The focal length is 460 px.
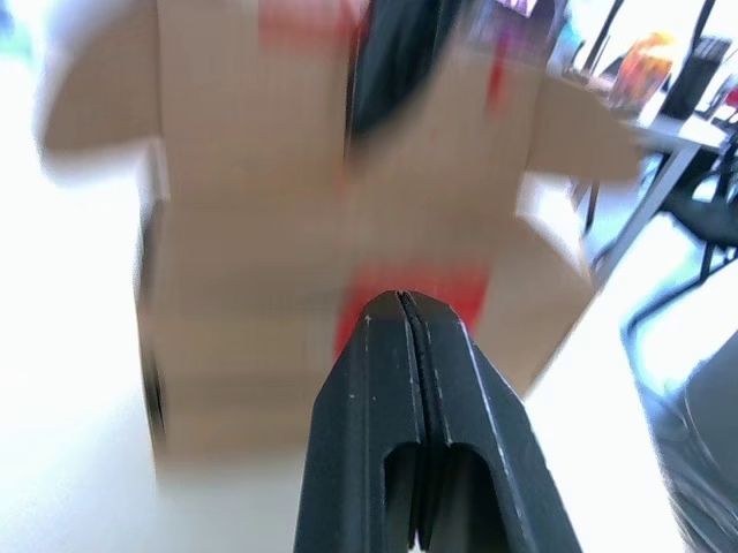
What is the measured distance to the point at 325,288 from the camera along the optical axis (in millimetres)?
112

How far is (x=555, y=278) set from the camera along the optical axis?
13.7cm

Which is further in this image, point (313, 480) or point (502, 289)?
point (502, 289)

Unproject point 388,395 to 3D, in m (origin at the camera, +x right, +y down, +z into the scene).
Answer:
(0.003, 0.016, 0.062)

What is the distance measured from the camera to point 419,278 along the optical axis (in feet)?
0.39

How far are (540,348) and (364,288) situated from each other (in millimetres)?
65

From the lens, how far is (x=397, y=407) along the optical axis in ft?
0.20

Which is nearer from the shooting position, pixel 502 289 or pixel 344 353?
pixel 344 353

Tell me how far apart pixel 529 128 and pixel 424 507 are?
12.4 centimetres

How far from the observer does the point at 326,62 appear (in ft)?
0.39

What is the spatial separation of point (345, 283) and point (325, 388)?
0.153ft

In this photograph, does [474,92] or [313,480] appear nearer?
[313,480]

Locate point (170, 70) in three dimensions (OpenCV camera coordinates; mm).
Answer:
(-49, -52, 114)

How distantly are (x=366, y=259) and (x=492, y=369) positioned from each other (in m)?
0.05

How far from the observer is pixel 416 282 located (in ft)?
0.39

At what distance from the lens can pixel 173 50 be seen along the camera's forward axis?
112mm

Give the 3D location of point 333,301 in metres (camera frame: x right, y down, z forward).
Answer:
(-0.007, 0.006, 0.112)

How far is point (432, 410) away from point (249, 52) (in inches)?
3.92

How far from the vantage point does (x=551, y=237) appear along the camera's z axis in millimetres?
141

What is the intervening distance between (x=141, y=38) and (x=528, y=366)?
14.1 cm

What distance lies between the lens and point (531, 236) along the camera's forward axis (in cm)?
13.8
